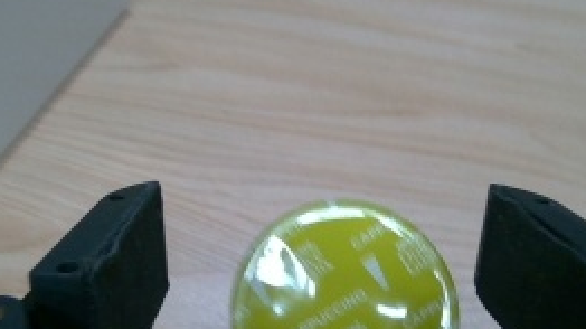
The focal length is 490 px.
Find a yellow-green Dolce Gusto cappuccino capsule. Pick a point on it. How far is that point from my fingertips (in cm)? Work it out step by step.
Where the fingertips would meet: at (319, 227), depth ≈ 11.2 cm
Yellow-green Dolce Gusto cappuccino capsule: at (345, 312), depth ≈ 10.6 cm
Forward = object depth - fingertip depth = 10.6 - 11.2 = -0.6 cm
Right of the fingertips ≈ 0.5 cm
Down from the fingertips ≈ 1.8 cm
Distance = √(forward² + right² + down²) = √((-0.6)² + 0.5² + 1.8²) = 2.0 cm
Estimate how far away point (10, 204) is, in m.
0.176
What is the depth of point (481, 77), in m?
0.222
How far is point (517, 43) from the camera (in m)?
0.238
